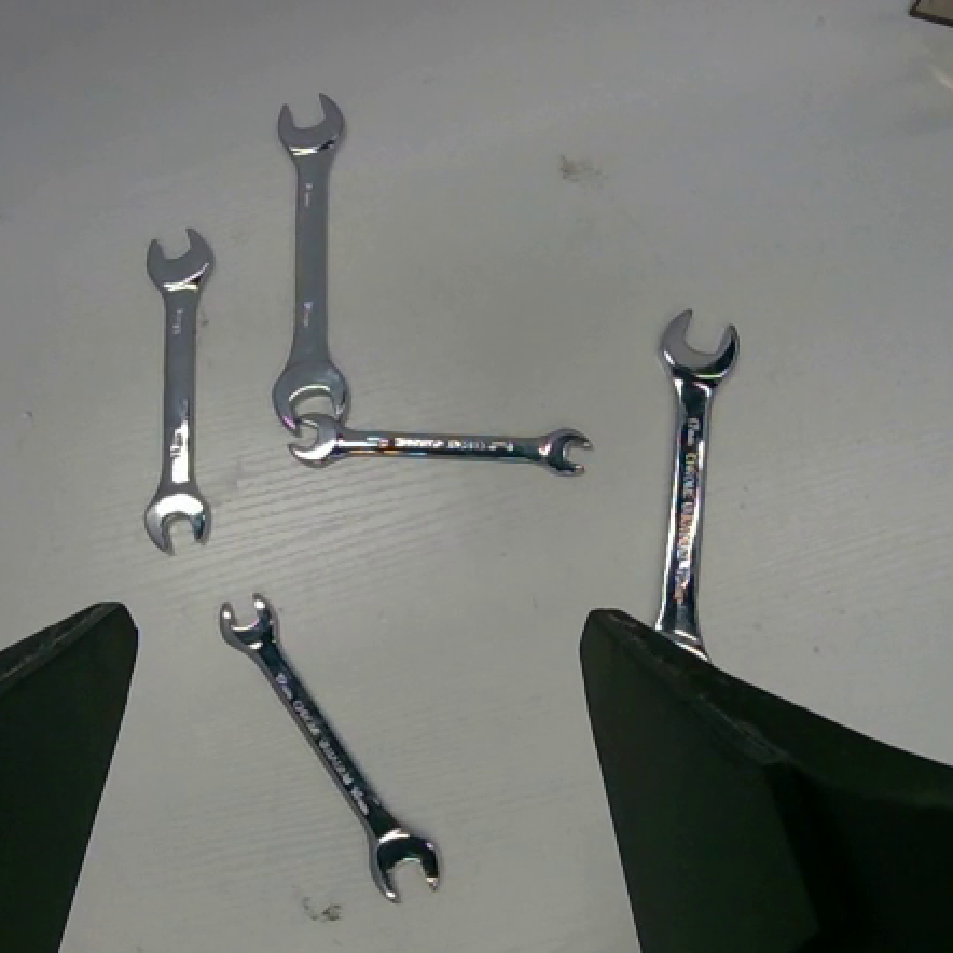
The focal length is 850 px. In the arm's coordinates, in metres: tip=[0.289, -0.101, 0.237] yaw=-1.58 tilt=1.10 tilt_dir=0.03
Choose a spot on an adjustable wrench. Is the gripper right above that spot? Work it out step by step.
Adjustable wrench: pixel (335, 440)
Going straight down, the gripper lands at: (412, 678)
Error right in the image ≈ -0.035 m
Error up in the image ≈ 0.107 m
Image right, in the arm's axes = (cos(yaw), sin(yaw)) = (cos(-1.58), sin(-1.58)) = (-0.009, -1.000)
Image up, in the arm's axes = (-sin(yaw), cos(yaw)) = (1.000, -0.009)
Move = error right × image right + error up × image up = -0.035 × (-0.009, -1.000) + 0.107 × (1.000, -0.009) = (0.107, 0.034) m
New position = tip + move = (0.289, -0.101) + (0.107, 0.034) = (0.396, -0.067) m
Distance to move = √(0.107² + 0.034²) = 0.112 m
Lined up (within 0.02 m)? 0.112 ≥ 0.02, so no
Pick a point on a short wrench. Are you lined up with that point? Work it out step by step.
Short wrench: pixel (397, 848)
Going straight down, the gripper lands at: (412, 678)
Error right in the image ≈ -0.006 m
Error up in the image ≈ -0.071 m
Image right, in the arm's axes = (cos(yaw), sin(yaw)) = (cos(-1.58), sin(-1.58)) = (-0.009, -1.000)
Image up, in the arm's axes = (-sin(yaw), cos(yaw)) = (1.000, -0.009)
Move = error right × image right + error up × image up = -0.006 × (-0.009, -1.000) + (-0.071) × (1.000, -0.009) = (-0.071, 0.007) m
New position = tip + move = (0.289, -0.101) + (-0.071, 0.007) = (0.218, -0.094) m
Distance to move = √((-0.071)² + 0.007²) = 0.071 m
Lined up (within 0.02 m)? 0.071 ≥ 0.02, so no
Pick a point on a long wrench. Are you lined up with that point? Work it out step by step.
Long wrench: pixel (311, 374)
Going straight down, the gripper lands at: (412, 678)
Error right in the image ≈ -0.046 m
Error up in the image ≈ 0.140 m
Image right, in the arm's axes = (cos(yaw), sin(yaw)) = (cos(-1.58), sin(-1.58)) = (-0.009, -1.000)
Image up, in the arm's axes = (-sin(yaw), cos(yaw)) = (1.000, -0.009)
Move = error right × image right + error up × image up = -0.046 × (-0.009, -1.000) + 0.140 × (1.000, -0.009) = (0.140, 0.045) m
New position = tip + move = (0.289, -0.101) + (0.140, 0.045) = (0.429, -0.056) m
Distance to move = √(0.140² + 0.045²) = 0.147 m
Lined up (within 0.02 m)? 0.147 ≥ 0.02, so no
